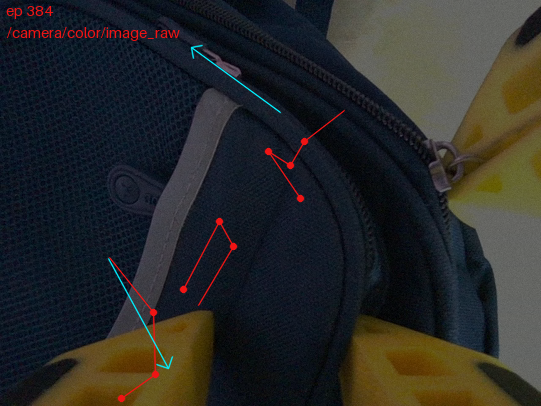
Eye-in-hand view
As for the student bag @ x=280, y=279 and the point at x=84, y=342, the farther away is the point at x=84, y=342.
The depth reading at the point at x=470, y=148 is 3 inches.
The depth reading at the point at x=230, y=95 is 3 inches.
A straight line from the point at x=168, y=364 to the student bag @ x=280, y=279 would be 1 inch long.
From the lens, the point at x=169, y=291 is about 4 inches away.
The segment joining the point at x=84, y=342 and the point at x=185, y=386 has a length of 2 inches.
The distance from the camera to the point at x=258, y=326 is 3 inches.
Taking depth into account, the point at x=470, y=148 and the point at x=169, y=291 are 3 inches apart.
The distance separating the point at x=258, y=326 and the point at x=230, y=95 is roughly 2 inches.
